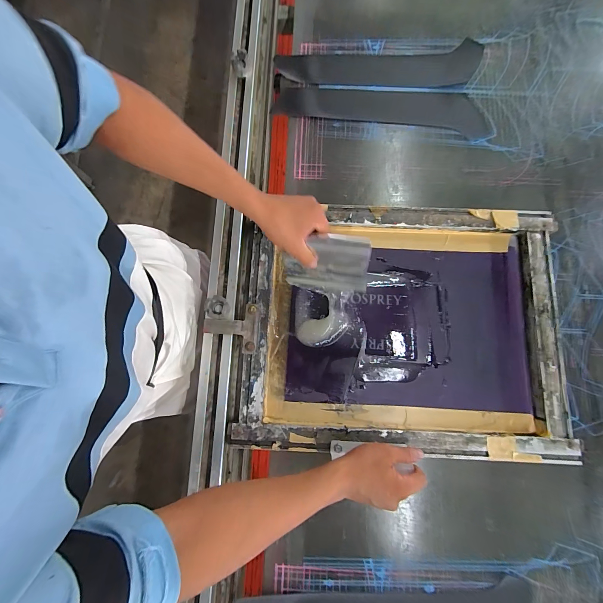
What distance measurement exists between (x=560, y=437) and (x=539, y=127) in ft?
1.971

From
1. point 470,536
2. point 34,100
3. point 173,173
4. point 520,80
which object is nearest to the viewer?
point 34,100

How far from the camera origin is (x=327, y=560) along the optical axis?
0.454 m

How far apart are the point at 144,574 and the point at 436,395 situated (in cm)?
44.7

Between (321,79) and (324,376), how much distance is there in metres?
0.618

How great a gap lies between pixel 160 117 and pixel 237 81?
37.1cm

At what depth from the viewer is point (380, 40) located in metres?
0.635

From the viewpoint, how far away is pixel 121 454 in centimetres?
117.8

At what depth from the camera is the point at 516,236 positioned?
0.537 meters

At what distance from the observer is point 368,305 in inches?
20.81

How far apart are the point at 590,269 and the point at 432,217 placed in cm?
31.2

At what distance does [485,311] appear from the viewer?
515 mm

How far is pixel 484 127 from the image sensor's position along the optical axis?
60.1cm

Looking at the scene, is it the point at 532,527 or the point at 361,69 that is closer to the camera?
the point at 532,527

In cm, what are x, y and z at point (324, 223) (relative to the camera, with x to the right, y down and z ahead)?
(3.2, -11.2, 41.7)

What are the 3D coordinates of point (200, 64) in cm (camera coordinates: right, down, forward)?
(-59.4, -139.8, 171.6)

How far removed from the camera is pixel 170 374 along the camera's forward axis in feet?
1.545

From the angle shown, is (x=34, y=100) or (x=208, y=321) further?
(x=208, y=321)

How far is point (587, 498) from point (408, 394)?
0.315 m

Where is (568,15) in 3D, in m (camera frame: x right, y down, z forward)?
(0.598, -0.643, 0.653)

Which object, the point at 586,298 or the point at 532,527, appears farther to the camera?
the point at 586,298

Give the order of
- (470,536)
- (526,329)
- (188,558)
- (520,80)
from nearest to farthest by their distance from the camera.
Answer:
(188,558) < (470,536) < (526,329) < (520,80)

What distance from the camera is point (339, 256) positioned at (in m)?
0.439
